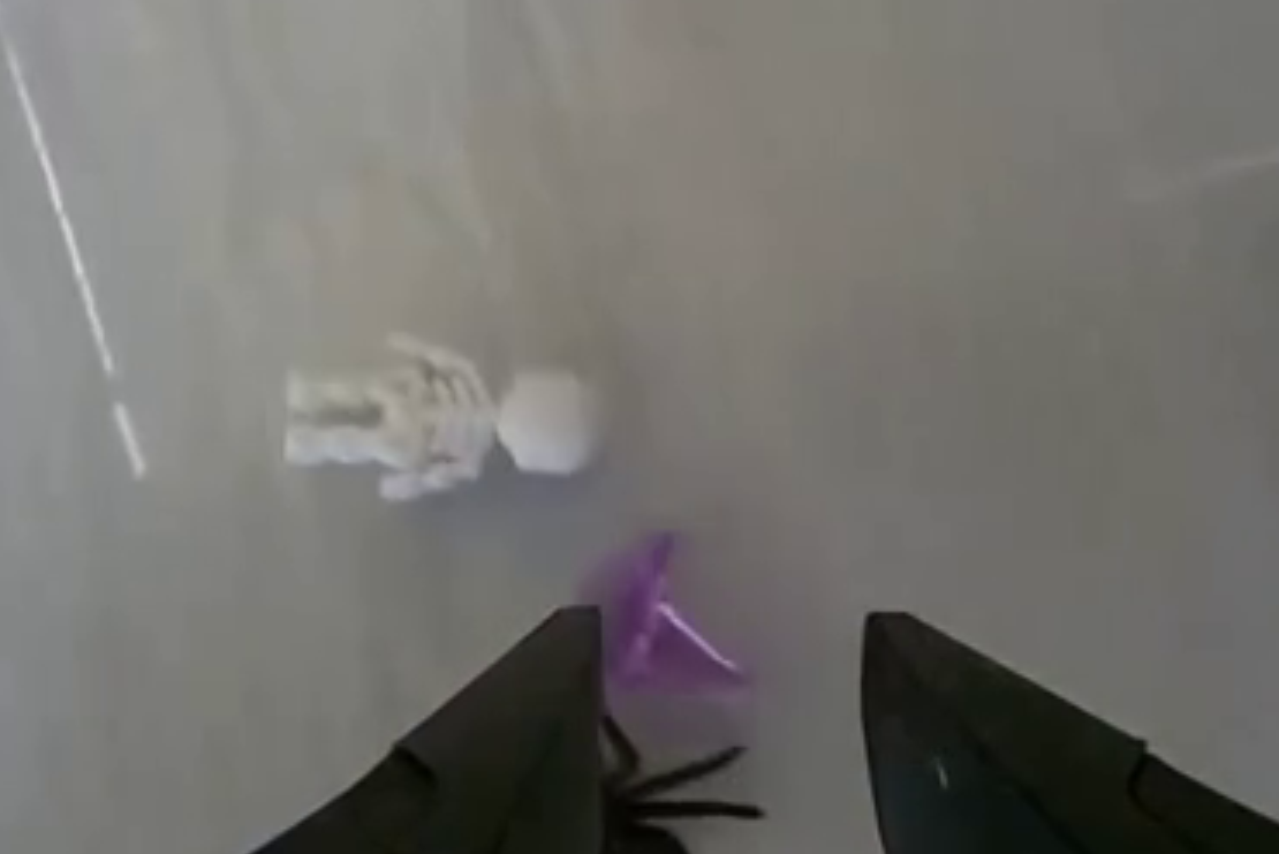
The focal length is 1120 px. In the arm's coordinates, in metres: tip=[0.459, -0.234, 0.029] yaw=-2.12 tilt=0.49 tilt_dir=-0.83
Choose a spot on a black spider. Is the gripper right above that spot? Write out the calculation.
Black spider: at (651, 845)
Spot straight below the gripper: (694, 650)
Error right in the image ≈ -0.005 m
Error up in the image ≈ -0.023 m
Image right, in the arm's axes = (cos(yaw), sin(yaw)) = (cos(-2.12), sin(-2.12)) = (-0.522, -0.853)
Image up, in the arm's axes = (-sin(yaw), cos(yaw)) = (0.853, -0.522)
Move = error right × image right + error up × image up = -0.005 × (-0.522, -0.853) + (-0.023) × (0.853, -0.522) = (-0.017, 0.016) m
Goal = tip + move = (0.459, -0.234) + (-0.017, 0.016) = (0.442, -0.218) m
Length of the move = √((-0.017)² + 0.016²) = 0.023 m
Lined up (within 0.02 m)? 0.023 ≥ 0.02, so no
